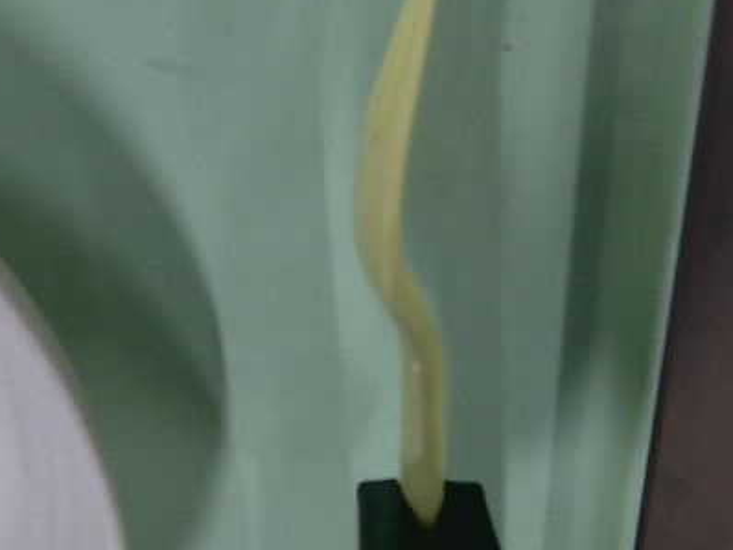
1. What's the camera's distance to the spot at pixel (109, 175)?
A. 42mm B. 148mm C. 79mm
B
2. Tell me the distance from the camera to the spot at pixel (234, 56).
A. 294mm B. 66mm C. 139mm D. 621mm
C
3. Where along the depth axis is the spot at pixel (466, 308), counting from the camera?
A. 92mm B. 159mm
B
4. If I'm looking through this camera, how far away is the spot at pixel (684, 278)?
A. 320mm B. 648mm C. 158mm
C
